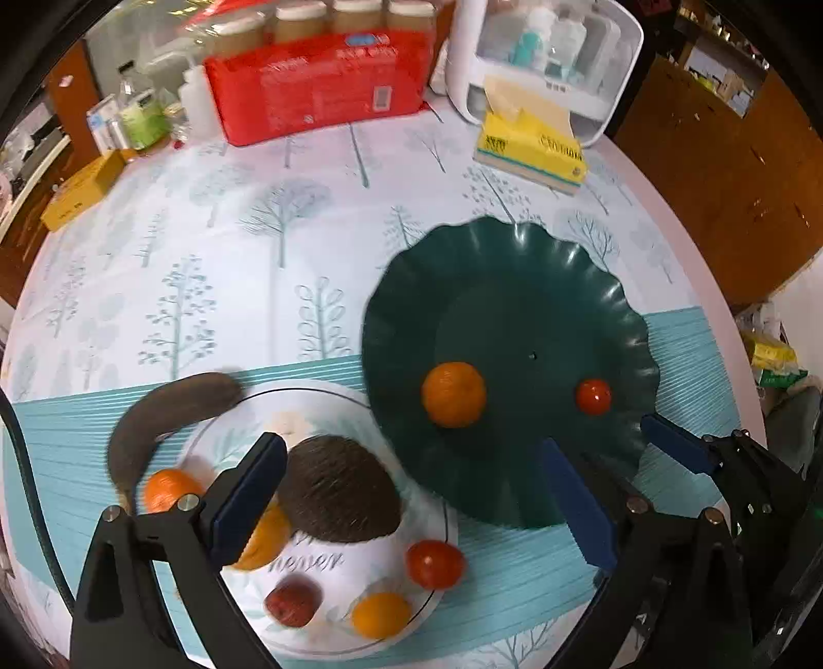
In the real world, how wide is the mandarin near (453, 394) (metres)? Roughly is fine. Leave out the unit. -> 0.04
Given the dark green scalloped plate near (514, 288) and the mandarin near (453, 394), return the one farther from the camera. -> dark green scalloped plate
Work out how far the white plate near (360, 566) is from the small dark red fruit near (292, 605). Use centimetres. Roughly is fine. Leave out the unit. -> 5
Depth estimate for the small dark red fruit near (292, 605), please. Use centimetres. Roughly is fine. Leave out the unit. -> 13
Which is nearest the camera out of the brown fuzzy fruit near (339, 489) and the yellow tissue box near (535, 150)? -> brown fuzzy fruit
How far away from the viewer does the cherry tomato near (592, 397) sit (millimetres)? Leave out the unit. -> 193
